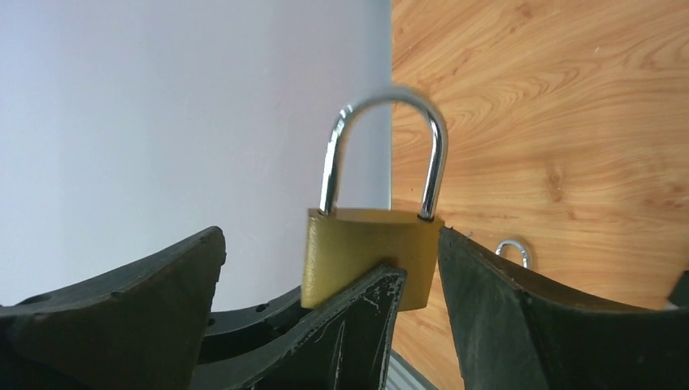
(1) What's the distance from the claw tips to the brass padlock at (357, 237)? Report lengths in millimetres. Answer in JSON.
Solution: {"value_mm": 17}
